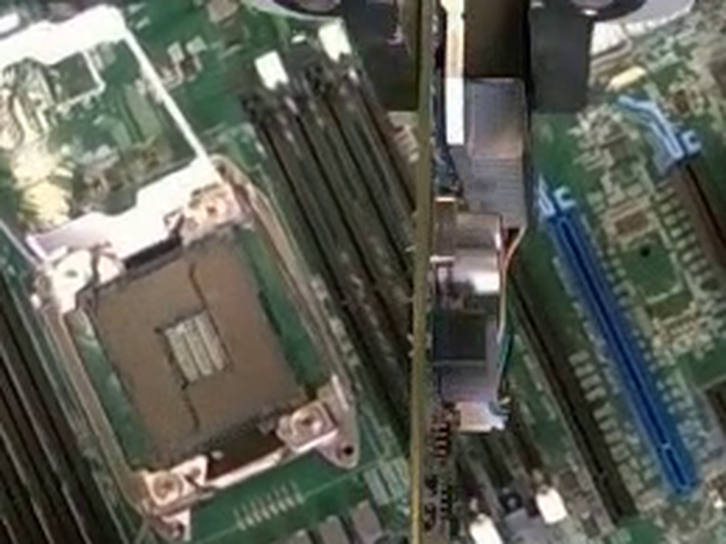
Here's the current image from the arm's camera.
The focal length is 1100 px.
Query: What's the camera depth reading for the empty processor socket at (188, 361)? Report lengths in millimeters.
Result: Approximately 343 mm
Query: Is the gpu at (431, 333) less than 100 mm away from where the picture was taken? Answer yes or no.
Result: No
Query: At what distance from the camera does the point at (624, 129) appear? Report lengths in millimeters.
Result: Approximately 329 mm
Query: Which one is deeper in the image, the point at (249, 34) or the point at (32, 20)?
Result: The point at (249, 34)
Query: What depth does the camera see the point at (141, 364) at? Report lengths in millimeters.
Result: Approximately 344 mm
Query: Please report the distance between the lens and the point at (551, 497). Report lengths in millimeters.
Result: Approximately 303 mm
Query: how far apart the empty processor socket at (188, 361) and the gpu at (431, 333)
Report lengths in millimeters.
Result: Approximately 203 mm
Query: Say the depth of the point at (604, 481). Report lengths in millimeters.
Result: Approximately 310 mm
